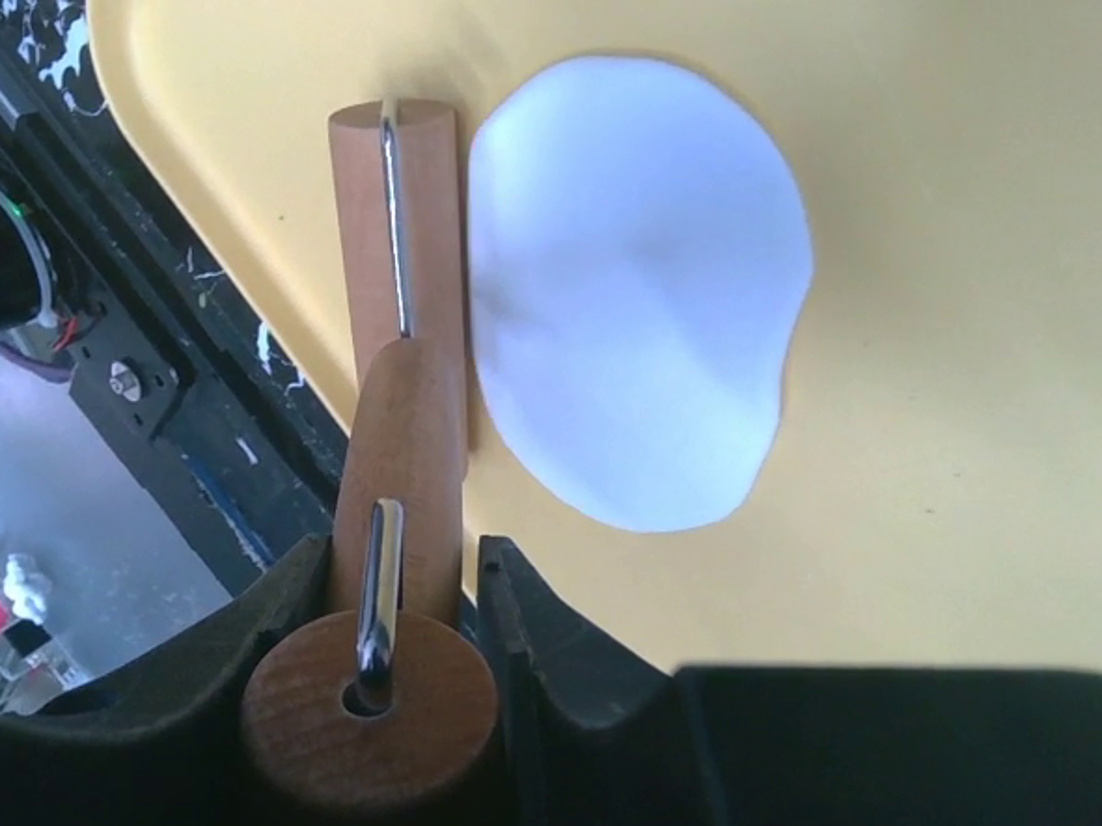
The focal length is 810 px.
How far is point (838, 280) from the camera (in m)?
0.162
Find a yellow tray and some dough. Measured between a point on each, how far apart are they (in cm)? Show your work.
Yellow tray: at (998, 373), depth ≈ 15.2 cm
Dough: at (634, 308), depth ≈ 18.9 cm
Difference across the image ≈ 6.4 cm
Depth difference = 18.9 − 15.2 = 3.7 cm
Total distance = √(difference across the image² + depth difference²) = √(6.4² + 3.7²) = 7.4 cm
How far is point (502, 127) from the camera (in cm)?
18.7
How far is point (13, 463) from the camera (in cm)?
54.0
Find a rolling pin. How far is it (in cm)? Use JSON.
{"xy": [398, 280], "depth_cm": 20.1}
